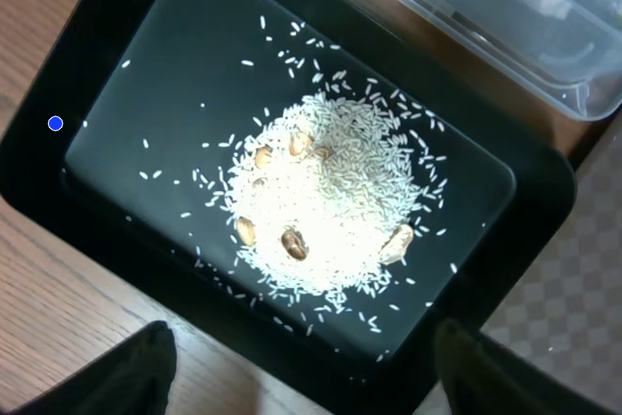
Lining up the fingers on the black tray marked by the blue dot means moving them 14.3 cm left and 1.9 cm up.
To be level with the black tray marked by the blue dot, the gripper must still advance 14.6 cm.
